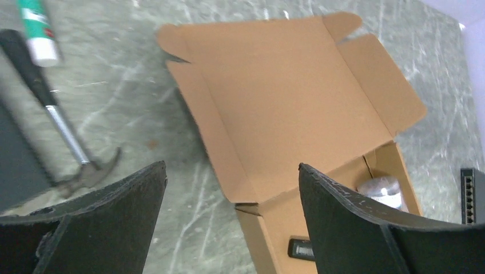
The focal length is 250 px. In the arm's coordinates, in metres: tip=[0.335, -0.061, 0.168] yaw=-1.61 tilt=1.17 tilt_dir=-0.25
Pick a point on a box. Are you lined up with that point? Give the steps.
Box: pixel (298, 96)
Where the gripper would land, going straight down: (177, 180)
Offset right in the image: about 0.144 m
Offset up in the image: about 0.116 m
Image right, in the arm's axes = (cos(yaw), sin(yaw)) = (cos(-1.61), sin(-1.61)) = (-0.039, -0.999)
Image up, in the arm's axes = (-sin(yaw), cos(yaw)) = (0.999, -0.039)
Move = offset right * image right + offset up * image up = 0.144 * (-0.039, -0.999) + 0.116 * (0.999, -0.039) = (0.110, -0.148) m
Target = tip + move = (0.335, -0.061) + (0.110, -0.148) = (0.445, -0.209) m
Distance to move = sqrt(0.110^2 + (-0.148)^2) = 0.184 m
Lined up (within 0.02 m)? 0.184 >= 0.02, so no
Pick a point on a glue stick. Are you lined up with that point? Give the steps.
Glue stick: pixel (41, 43)
Where the gripper would land, going straight down: (177, 180)
Offset right in the image: about -0.143 m
Offset up in the image: about 0.120 m
Image right, in the arm's axes = (cos(yaw), sin(yaw)) = (cos(-1.61), sin(-1.61)) = (-0.039, -0.999)
Image up, in the arm's axes = (-sin(yaw), cos(yaw)) = (0.999, -0.039)
Move = offset right * image right + offset up * image up = -0.143 * (-0.039, -0.999) + 0.120 * (0.999, -0.039) = (0.125, 0.138) m
Target = tip + move = (0.335, -0.061) + (0.125, 0.138) = (0.460, 0.077) m
Distance to move = sqrt(0.125^2 + 0.138^2) = 0.186 m
Lined up (within 0.02 m)? 0.186 >= 0.02, so no
